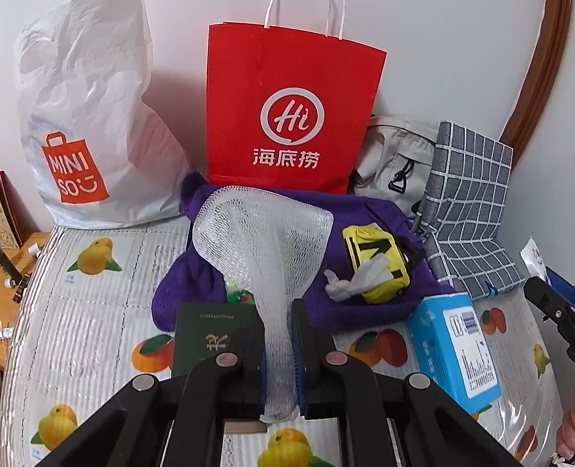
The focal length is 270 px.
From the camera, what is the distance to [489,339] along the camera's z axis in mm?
318

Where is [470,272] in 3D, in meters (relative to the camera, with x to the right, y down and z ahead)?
(0.317, 0.066, 0.385)

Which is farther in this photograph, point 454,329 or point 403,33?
point 403,33

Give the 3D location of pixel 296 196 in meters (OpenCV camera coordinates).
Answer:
(0.014, -0.057, 0.414)

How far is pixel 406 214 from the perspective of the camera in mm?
455

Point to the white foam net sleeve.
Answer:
(265, 250)

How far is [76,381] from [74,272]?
15.2cm

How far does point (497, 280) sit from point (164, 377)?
54.3 centimetres

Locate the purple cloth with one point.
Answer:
[353,301]

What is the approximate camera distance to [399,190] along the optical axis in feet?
1.426

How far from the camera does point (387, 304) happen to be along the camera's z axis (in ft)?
1.008

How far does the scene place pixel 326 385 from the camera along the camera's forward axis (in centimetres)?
6.9

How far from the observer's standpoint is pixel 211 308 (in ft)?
0.768

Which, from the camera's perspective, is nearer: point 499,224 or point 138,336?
point 138,336

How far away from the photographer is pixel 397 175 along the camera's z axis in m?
0.425

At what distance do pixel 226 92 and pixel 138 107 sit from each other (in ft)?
0.366

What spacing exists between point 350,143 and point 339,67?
116 mm

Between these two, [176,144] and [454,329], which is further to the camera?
[176,144]

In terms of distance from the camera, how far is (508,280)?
1.261 ft
